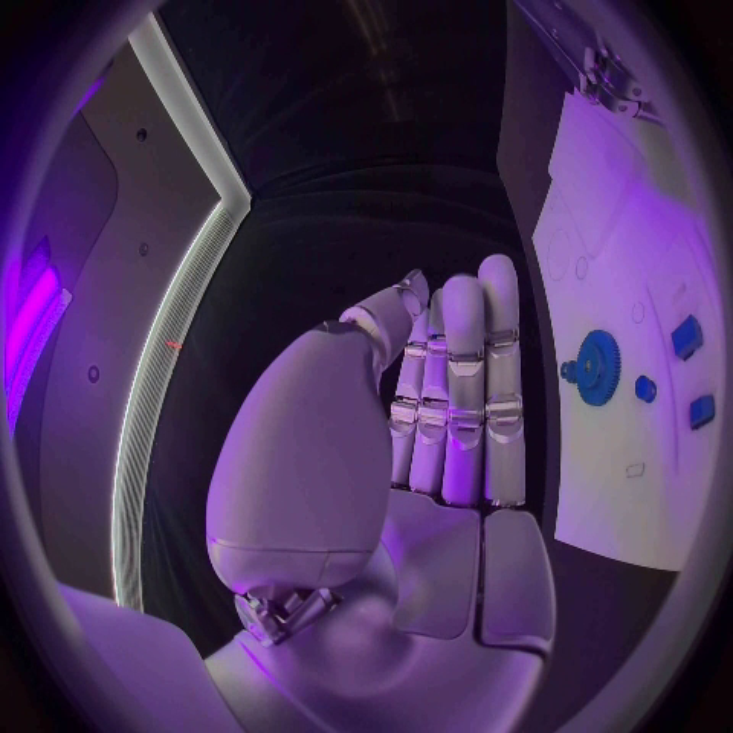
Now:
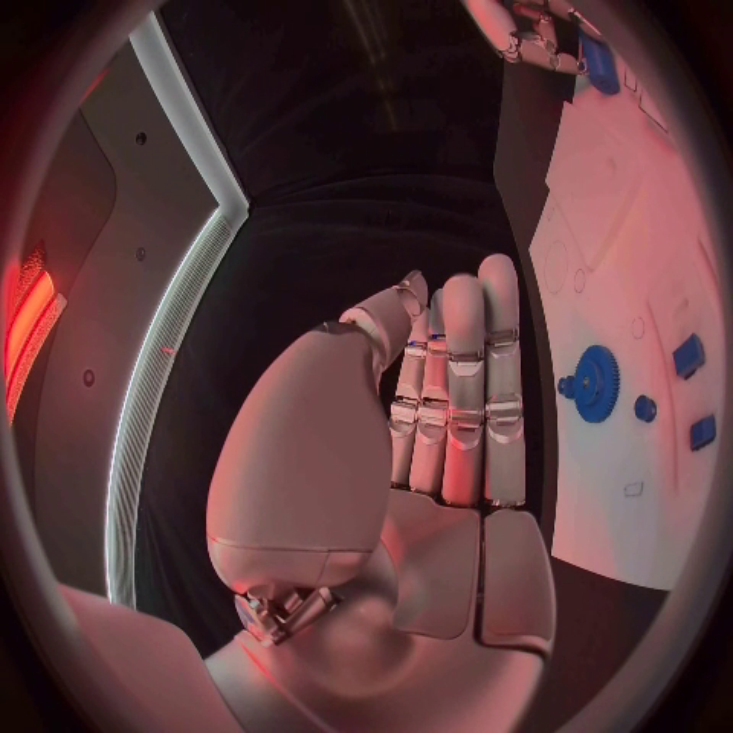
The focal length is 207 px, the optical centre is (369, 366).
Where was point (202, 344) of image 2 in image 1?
[206, 336]
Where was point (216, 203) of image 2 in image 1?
[217, 197]
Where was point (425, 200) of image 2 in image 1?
[428, 190]
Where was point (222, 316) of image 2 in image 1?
[225, 309]
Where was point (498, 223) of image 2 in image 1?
[501, 213]
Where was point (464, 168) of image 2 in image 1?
[467, 159]
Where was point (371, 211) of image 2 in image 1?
[374, 201]
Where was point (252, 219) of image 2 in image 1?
[255, 211]
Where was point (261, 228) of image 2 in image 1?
[264, 220]
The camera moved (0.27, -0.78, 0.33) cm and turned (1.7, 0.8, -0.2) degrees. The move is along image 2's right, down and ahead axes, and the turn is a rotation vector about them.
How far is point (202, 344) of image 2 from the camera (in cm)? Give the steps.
Same point in image 1: (206, 336)
Lens distortion: too large to triangulate
Depth ≈ 86.6 cm
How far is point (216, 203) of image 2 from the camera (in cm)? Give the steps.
Same point in image 1: (217, 197)
Lens distortion: too large to triangulate
Depth ≈ 111.1 cm
